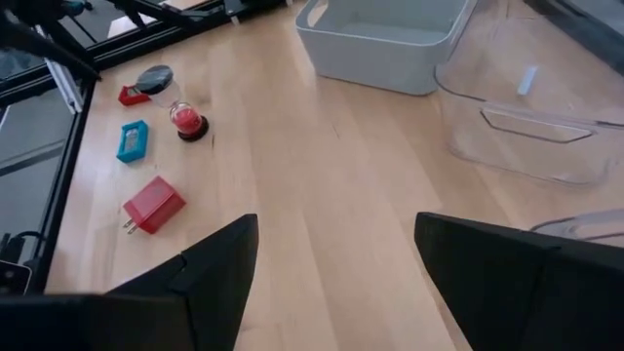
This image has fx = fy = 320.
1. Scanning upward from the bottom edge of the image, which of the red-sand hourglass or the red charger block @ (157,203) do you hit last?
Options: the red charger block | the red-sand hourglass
the red-sand hourglass
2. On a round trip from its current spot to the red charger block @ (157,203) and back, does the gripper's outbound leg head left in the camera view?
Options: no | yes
yes
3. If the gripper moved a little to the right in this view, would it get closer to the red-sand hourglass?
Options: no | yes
no
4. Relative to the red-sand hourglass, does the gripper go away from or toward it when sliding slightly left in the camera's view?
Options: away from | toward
toward
